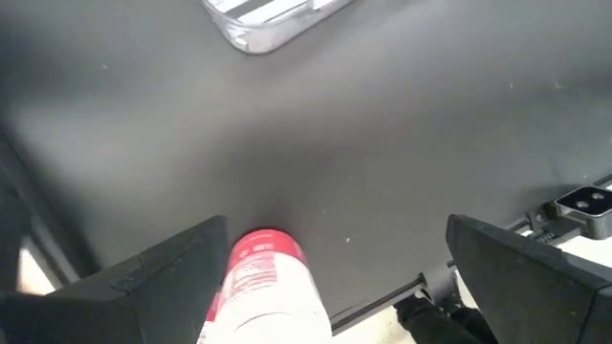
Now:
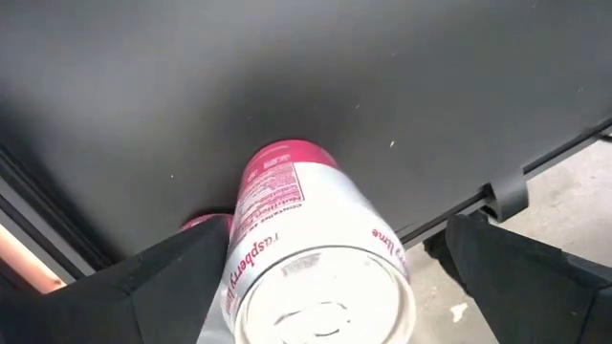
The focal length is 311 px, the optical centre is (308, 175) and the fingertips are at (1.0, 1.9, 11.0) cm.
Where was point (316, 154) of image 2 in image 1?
[290, 247]
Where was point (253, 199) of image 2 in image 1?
[245, 273]
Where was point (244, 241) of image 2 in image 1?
[236, 300]
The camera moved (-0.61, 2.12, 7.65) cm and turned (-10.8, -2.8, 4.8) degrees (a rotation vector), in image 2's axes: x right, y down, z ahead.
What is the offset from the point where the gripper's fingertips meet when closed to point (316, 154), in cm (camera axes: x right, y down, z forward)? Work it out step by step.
Match in image 1: (290, 247)
Lens distortion: small
Without the rotation = (290, 247) rotated by (10.8, 2.8, -4.8) degrees = (309, 188)
Shift in y = 188 - 154 = 34 px
Pixels from centre = 188 - 175 = 13 px
Depth = (focal length * move down - pixels from centre * move ahead) / shift = (311 * 2.12 - 13 * 7.65) / 34 = (659.32 - 99.45) / 34 = 559.87 / 34 = 16.5 cm
Right of the camera = (x - centre x) * depth / focal length = (316 - 308) * 16.5 / 311 = 0.4 cm
Down from the camera = (y - centre y) * depth / focal length = (154 - 175) * 16.5 / 311 = -1.1 cm
From the fingertips = (right, down, depth) - fingertips = (0.4, -1.1, 16.5) - (1.0, 1.9, 11.0) = (-0.6, -3.0, 5.5) cm
If I closed now, would that point be between the fingertips? no
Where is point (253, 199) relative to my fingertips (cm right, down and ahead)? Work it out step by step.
Match in image 1: (245, 273)
Lens distortion: small, but there's too little parallax to triangulate reliably
Estimated depth ~ 11.9 cm
Right of the camera = (x - centre x) * depth / focal length = (253 - 308) * 11.9 / 311 = -2.1 cm
Down from the camera = (y - centre y) * depth / focal length = (199 - 175) * 11.9 / 311 = 0.9 cm
From the fingertips = (right, down, depth) - fingertips = (-2.1, 0.9, 11.9) - (1.0, 1.9, 11.0) = (-3.1, -1.0, 0.9) cm
If I closed now, would that point be between the fingertips? maybe
